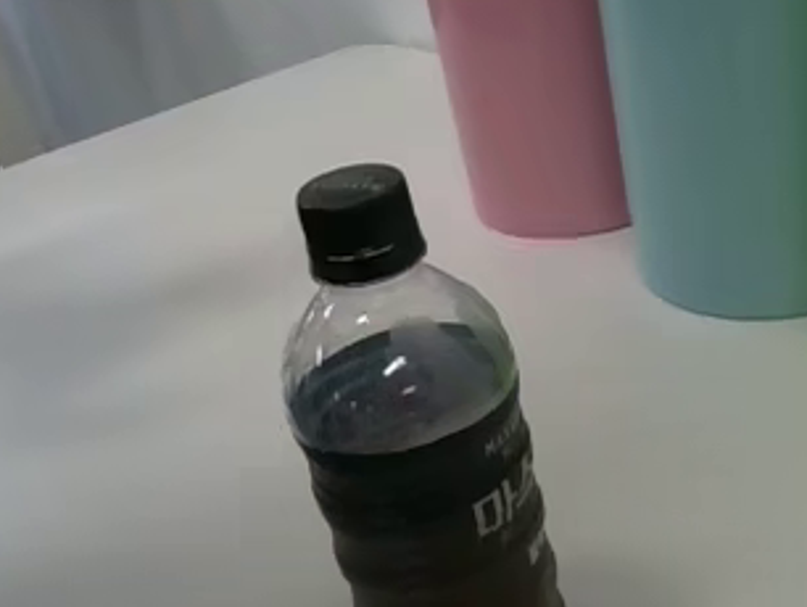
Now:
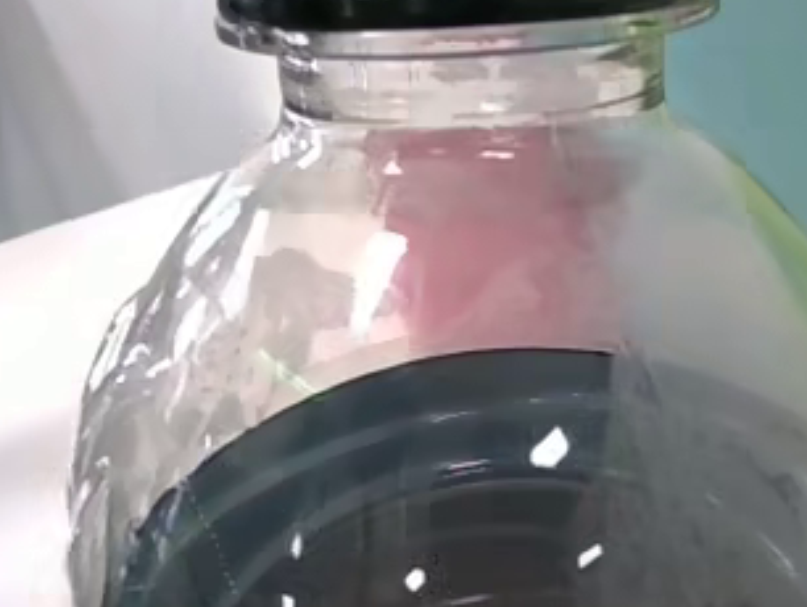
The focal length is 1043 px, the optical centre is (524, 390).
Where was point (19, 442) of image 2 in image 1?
[192, 272]
